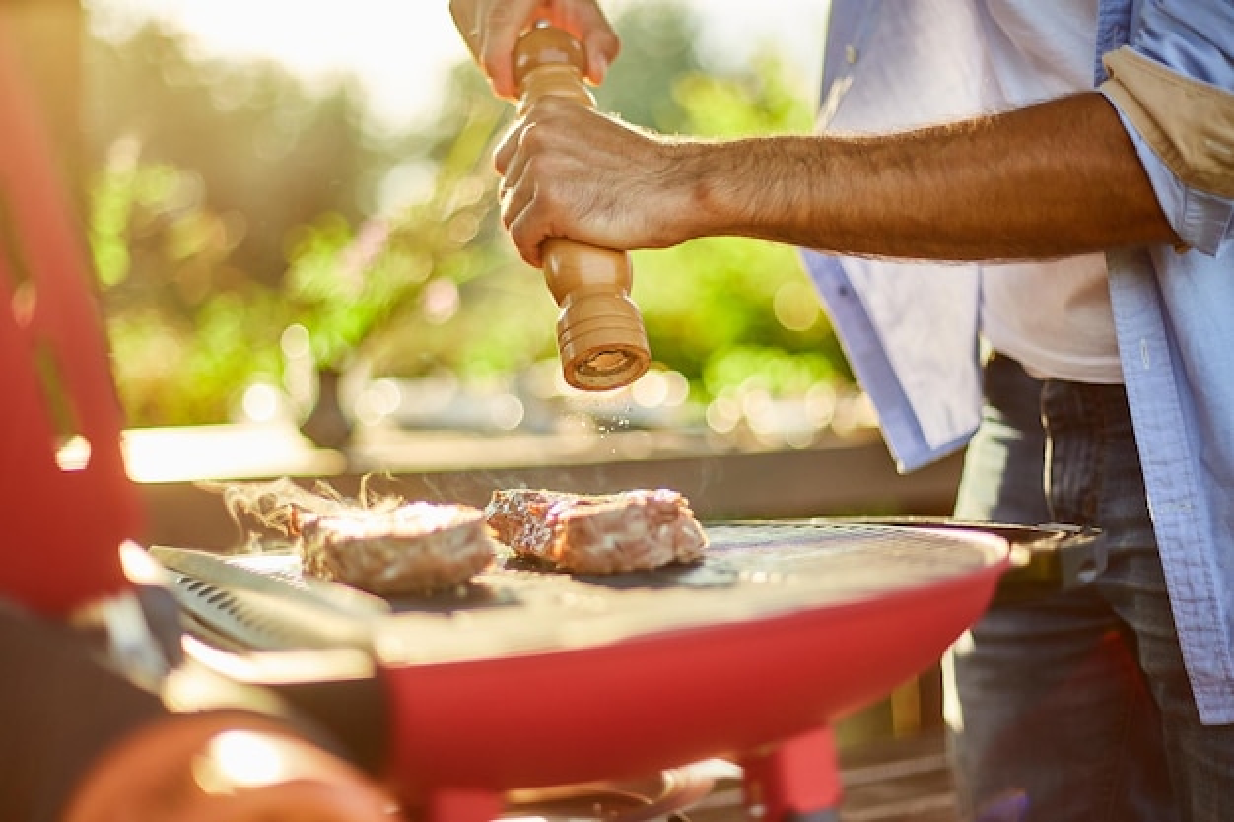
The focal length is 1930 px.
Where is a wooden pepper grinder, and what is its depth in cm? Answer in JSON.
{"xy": [570, 263], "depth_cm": 115.2}
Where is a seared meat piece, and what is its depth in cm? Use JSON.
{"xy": [598, 529], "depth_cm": 108.3}
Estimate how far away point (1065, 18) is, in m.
1.254
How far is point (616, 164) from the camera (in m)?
1.140
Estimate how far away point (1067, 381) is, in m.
1.349
